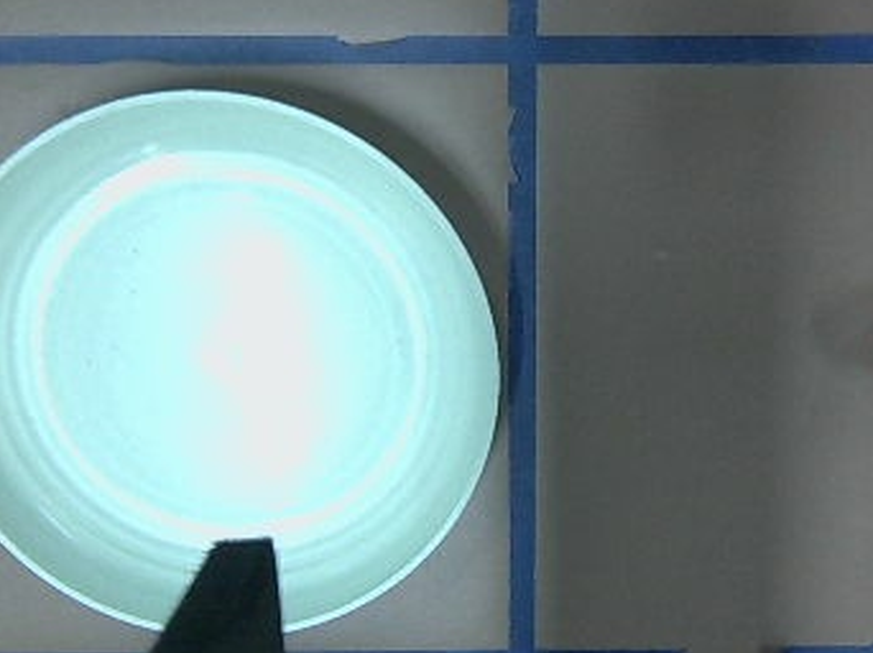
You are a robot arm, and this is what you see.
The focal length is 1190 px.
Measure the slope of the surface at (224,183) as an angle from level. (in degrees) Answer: 6 degrees
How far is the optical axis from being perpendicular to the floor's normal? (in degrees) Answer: 74 degrees
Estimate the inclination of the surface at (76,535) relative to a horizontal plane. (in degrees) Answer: 18 degrees
